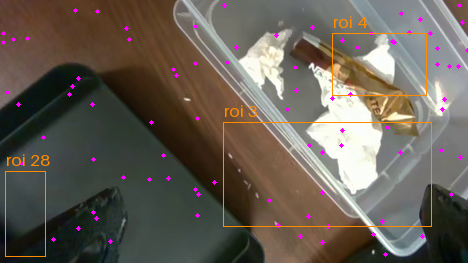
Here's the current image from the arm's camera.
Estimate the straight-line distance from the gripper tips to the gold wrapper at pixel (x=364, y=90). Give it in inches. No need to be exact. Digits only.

10

